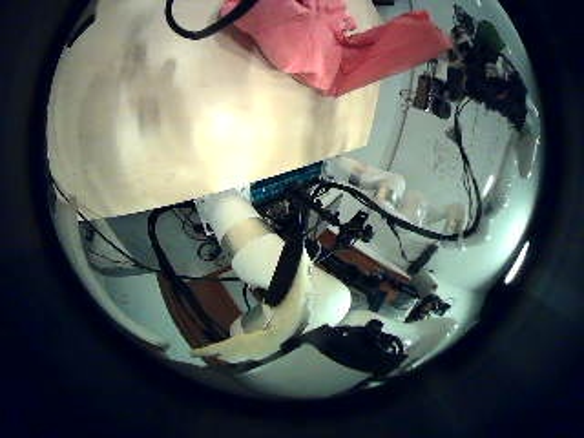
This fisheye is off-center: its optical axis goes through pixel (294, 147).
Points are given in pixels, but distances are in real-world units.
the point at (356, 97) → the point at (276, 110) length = 39.1 cm
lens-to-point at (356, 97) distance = 50.7 cm
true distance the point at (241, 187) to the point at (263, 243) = 16.9 cm
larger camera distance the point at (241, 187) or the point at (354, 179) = the point at (354, 179)
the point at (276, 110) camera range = 27.3 cm
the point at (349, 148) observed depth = 60.9 cm
